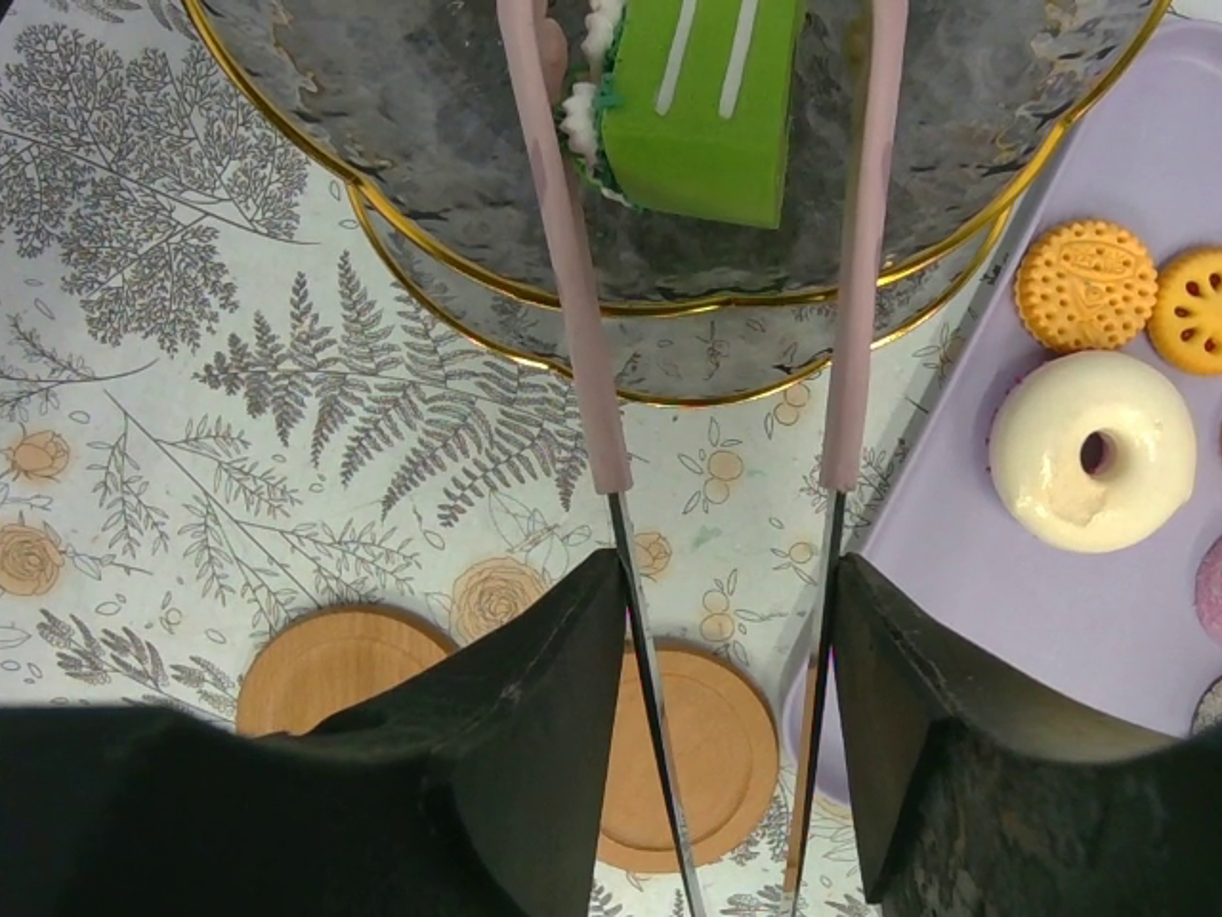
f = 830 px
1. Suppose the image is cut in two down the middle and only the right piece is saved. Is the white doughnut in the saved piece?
yes
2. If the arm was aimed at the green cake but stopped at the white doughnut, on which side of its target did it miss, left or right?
right
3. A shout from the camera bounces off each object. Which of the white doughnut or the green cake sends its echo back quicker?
the green cake
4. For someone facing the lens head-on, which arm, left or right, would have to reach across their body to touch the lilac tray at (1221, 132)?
right
